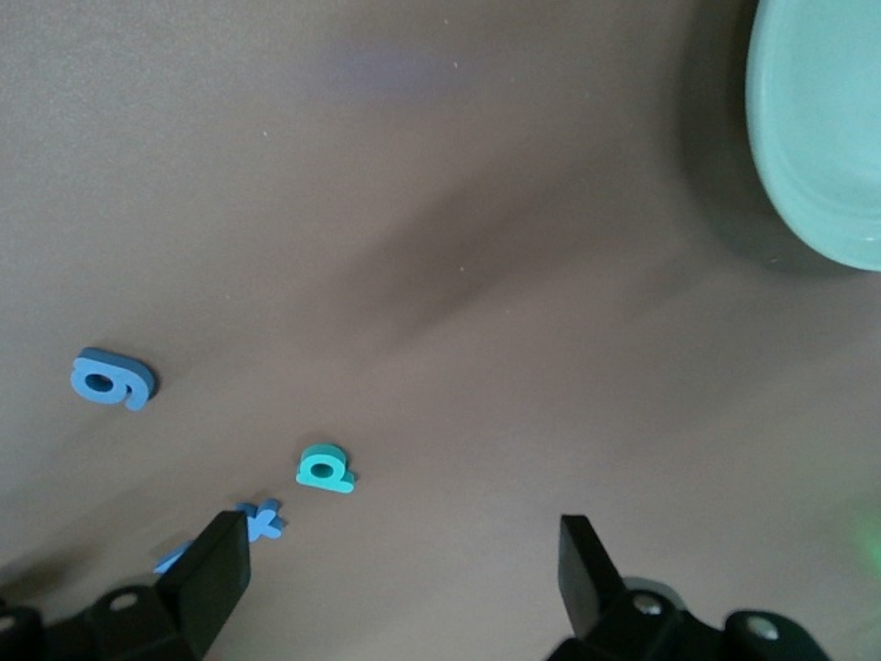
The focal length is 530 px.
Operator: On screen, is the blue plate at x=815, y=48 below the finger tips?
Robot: no
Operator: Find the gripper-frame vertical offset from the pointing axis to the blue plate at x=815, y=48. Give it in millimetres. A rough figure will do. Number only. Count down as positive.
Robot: -163
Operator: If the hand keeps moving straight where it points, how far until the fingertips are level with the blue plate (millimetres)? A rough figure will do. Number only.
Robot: 57
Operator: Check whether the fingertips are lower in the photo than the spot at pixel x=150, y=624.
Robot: no
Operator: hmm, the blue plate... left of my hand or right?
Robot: right
